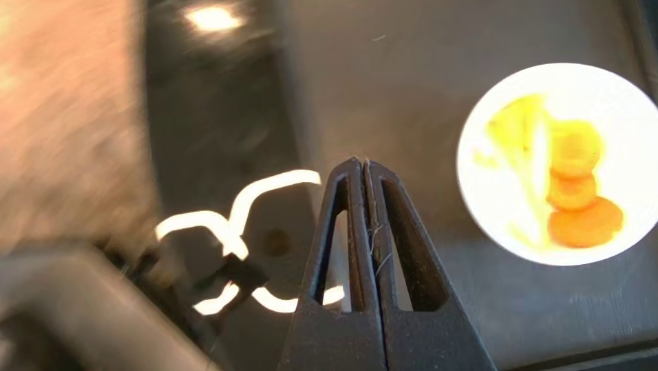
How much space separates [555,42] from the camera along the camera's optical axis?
31.0 cm

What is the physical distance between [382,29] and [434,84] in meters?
0.055

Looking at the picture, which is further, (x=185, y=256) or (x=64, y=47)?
(x=64, y=47)

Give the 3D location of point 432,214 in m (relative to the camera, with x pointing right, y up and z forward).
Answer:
(0.072, -0.020, 0.309)

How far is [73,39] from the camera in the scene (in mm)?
1004

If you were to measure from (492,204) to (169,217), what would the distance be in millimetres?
232

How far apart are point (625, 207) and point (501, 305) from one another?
9.9cm

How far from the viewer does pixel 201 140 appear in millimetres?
333

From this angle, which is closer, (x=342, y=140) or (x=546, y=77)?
(x=546, y=77)

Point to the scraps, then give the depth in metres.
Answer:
[573, 201], 0.287 metres

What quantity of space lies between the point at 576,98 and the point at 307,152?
0.589 ft

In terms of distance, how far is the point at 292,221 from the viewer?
1.053ft

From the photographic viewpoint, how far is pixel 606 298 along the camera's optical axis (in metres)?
0.296

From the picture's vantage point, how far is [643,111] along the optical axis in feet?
0.861

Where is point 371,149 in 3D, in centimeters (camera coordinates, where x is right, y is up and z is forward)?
(3.0, 2.6, 31.6)

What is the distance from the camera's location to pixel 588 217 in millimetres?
280

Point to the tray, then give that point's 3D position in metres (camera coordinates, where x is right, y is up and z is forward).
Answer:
(437, 1), at (0.078, 0.132, 0.319)

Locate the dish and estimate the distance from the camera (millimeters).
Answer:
(636, 112), 265 millimeters

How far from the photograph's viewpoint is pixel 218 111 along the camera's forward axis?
333 millimetres

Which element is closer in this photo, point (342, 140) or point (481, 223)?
point (481, 223)
